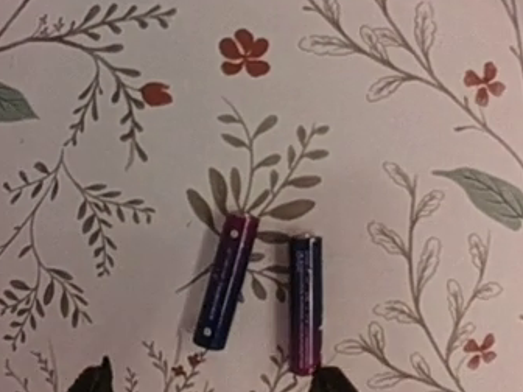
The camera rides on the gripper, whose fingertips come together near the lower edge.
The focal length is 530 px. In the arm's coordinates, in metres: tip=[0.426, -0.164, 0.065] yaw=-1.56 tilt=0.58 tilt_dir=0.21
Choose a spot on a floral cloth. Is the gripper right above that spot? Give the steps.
Floral cloth: pixel (61, 11)
Where the gripper would land: (237, 317)
Offset right in the picture ≈ -0.062 m
Offset up in the picture ≈ 0.100 m
Picture right, in the arm's axes = (cos(yaw), sin(yaw)) = (cos(-1.56), sin(-1.56)) = (0.011, -1.000)
Picture up, in the arm's axes = (-sin(yaw), cos(yaw)) = (1.000, 0.011)
Move = offset right × picture right + offset up × picture up = -0.062 × (0.011, -1.000) + 0.100 × (1.000, 0.011) = (0.099, 0.063) m
New position = tip + move = (0.426, -0.164) + (0.099, 0.063) = (0.525, -0.101) m
Distance to move = √(0.099² + 0.063²) = 0.117 m
Lined up (within 0.02 m)? 0.117 ≥ 0.02, so no
